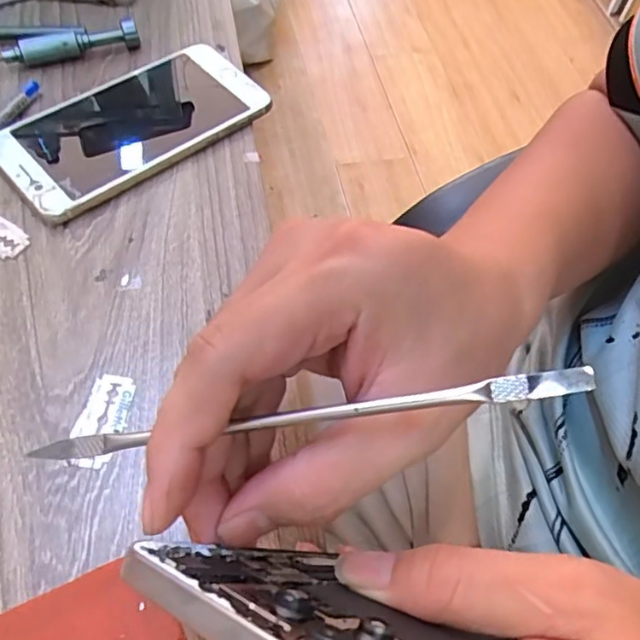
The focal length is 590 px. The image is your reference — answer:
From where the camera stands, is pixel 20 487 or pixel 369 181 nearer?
pixel 20 487

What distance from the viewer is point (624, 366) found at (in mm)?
316

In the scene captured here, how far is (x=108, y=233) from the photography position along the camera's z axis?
31.6 centimetres

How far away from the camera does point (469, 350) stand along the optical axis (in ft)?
0.612

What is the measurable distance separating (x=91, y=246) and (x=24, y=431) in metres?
0.102

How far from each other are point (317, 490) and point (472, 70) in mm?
1666

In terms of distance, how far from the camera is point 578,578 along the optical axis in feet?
0.546

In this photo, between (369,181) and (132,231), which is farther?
(369,181)

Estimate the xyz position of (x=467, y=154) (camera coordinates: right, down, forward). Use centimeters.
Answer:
(34.8, -39.1, 140.5)

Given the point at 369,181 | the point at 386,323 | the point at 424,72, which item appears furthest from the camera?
the point at 424,72

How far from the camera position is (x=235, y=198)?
1.100ft

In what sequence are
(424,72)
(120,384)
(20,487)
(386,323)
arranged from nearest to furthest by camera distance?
(386,323) → (20,487) → (120,384) → (424,72)

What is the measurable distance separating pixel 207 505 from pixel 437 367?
0.082 m

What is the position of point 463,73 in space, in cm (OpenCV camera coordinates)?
(38.7, -66.2, 159.7)

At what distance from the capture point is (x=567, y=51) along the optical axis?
5.441ft

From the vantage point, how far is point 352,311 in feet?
0.553

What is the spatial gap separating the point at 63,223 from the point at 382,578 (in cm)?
24.3

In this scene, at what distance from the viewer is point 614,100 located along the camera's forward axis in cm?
34.1

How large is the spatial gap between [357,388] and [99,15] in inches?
15.20

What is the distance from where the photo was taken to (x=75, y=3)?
426 mm

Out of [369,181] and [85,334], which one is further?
[369,181]

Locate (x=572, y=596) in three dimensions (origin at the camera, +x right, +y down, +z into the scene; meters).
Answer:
(0.069, 0.076, 0.163)

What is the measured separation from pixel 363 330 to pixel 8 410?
0.582 ft
